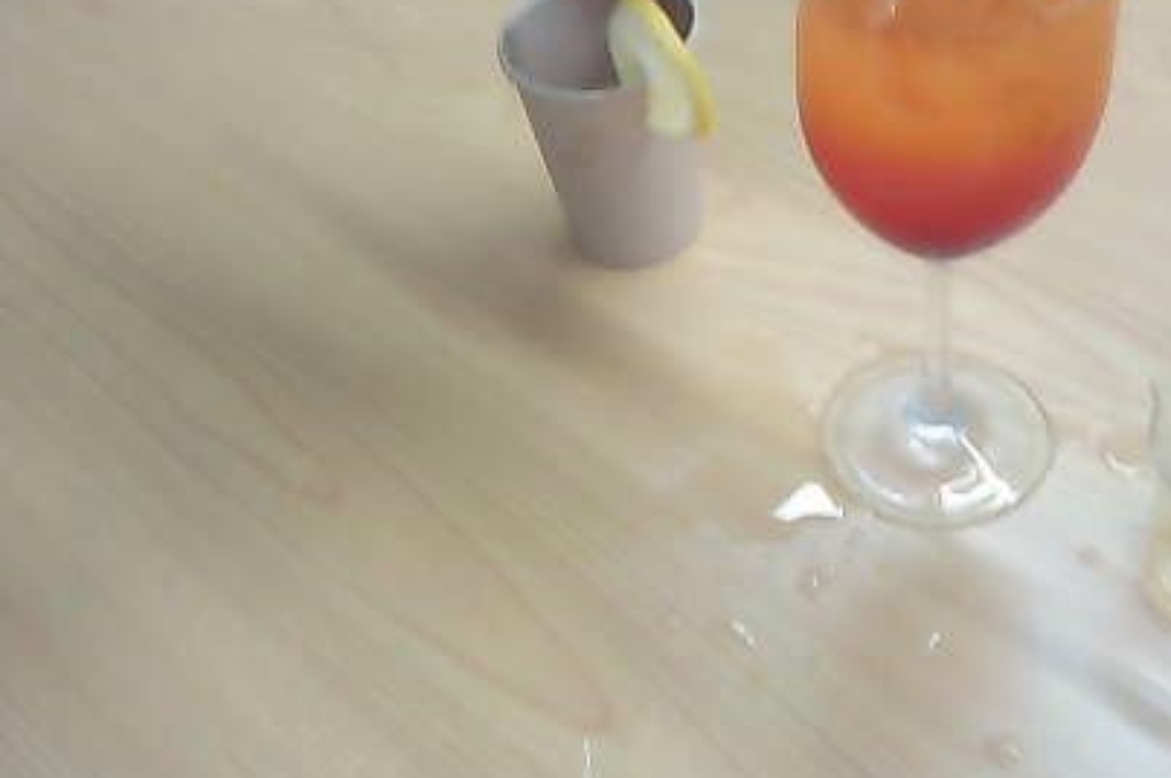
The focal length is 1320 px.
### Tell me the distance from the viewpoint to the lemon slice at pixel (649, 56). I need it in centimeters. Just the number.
44.4

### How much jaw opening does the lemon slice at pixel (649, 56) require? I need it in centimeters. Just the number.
2.5

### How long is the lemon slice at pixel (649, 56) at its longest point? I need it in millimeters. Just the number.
52

